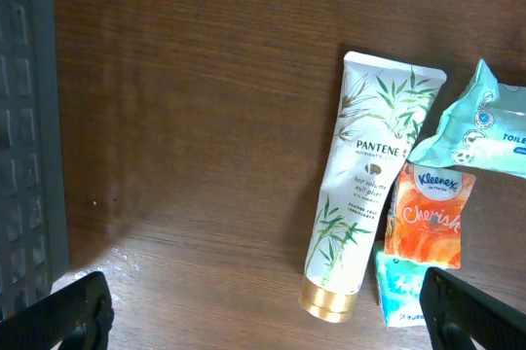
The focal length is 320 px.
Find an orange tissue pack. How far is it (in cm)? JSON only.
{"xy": [432, 189], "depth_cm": 23.9}
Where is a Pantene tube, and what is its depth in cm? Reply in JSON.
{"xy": [389, 90], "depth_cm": 23.4}
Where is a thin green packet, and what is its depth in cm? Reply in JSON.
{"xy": [507, 127], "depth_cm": 21.0}
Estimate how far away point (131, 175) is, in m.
0.302
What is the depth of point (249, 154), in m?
0.282
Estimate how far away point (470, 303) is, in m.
0.075
